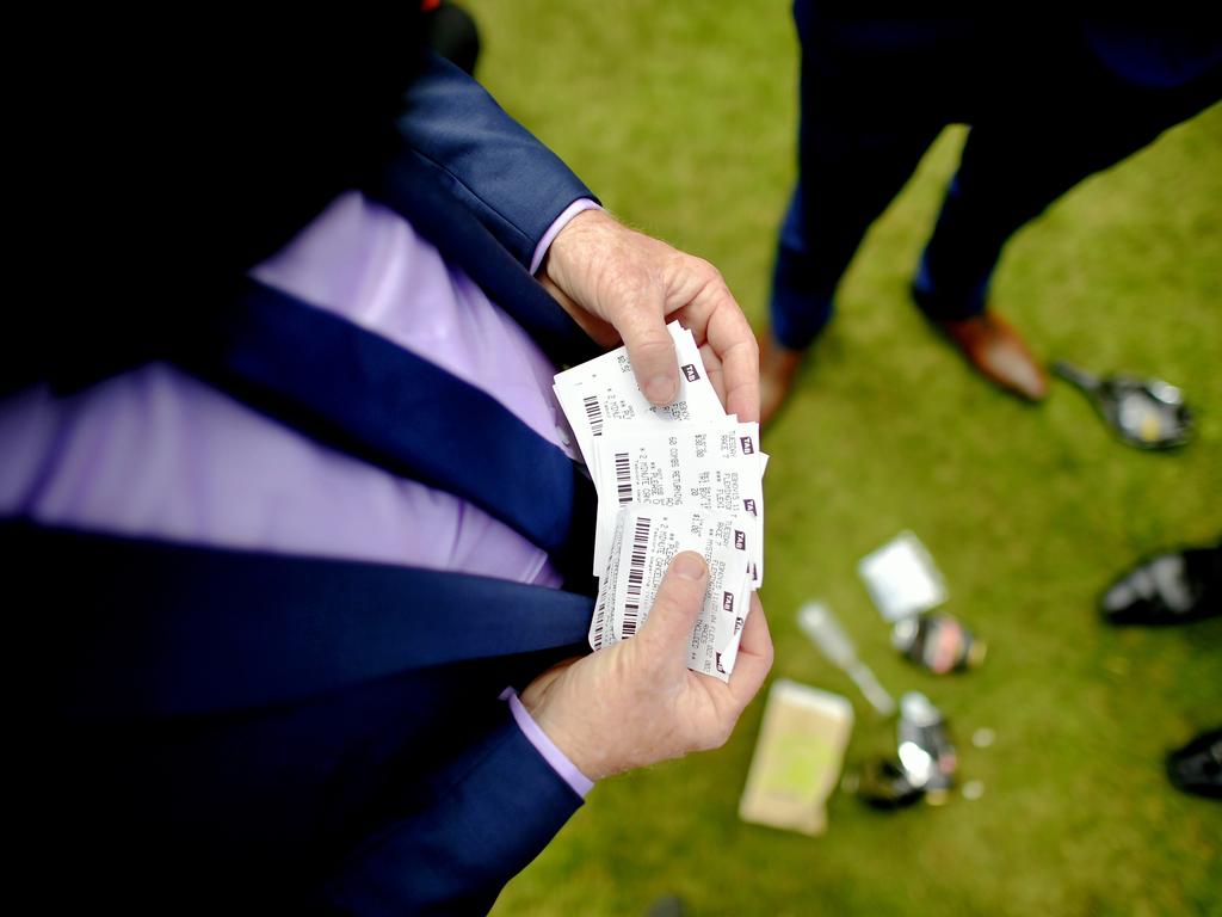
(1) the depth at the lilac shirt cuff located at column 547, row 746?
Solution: about 50.6 centimeters
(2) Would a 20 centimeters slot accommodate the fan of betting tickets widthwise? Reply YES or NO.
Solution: YES
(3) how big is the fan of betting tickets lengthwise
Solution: about 24.7 centimeters
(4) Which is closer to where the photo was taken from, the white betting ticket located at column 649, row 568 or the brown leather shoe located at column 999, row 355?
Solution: the white betting ticket
